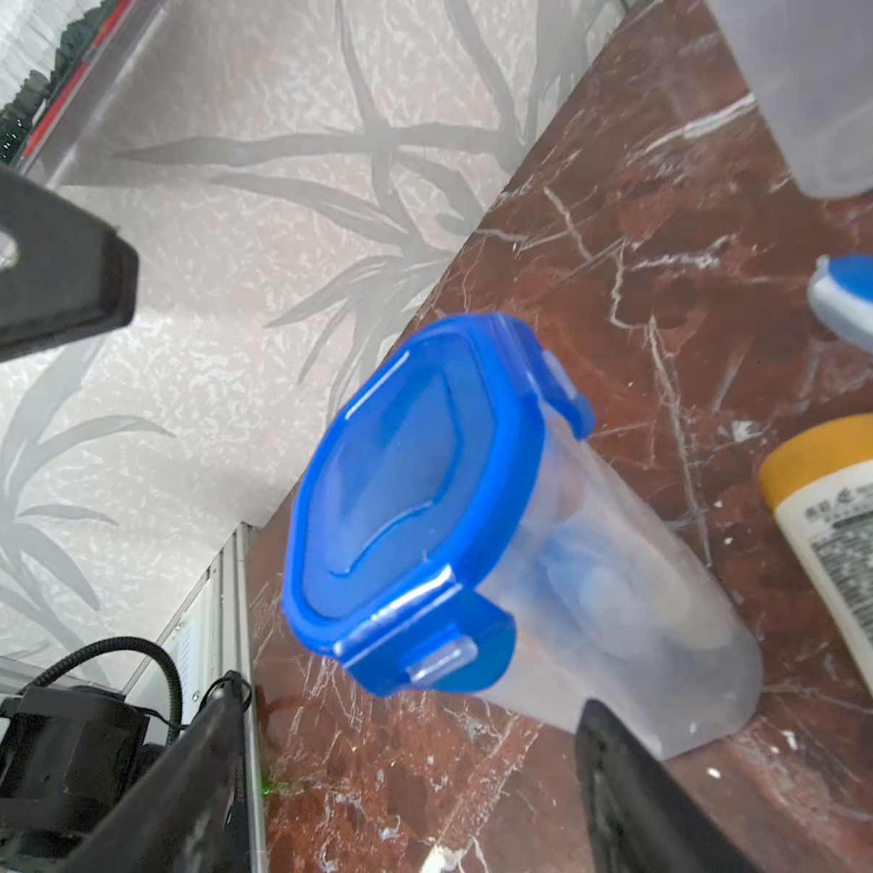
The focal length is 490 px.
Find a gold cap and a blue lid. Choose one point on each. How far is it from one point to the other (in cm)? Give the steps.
Gold cap: pixel (851, 441), depth ≈ 15.9 cm
Blue lid: pixel (415, 492), depth ≈ 10.8 cm
Gap across the image ≈ 14.4 cm
Depth gap = 15.9 - 10.8 = 5.1 cm
Straight-line distance = sqrt(gap across the image^2 + depth gap^2) = sqrt(14.4^2 + 5.1^2) = 15.3 cm
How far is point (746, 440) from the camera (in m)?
0.207
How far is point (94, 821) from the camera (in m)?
0.281
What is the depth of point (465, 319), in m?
0.124
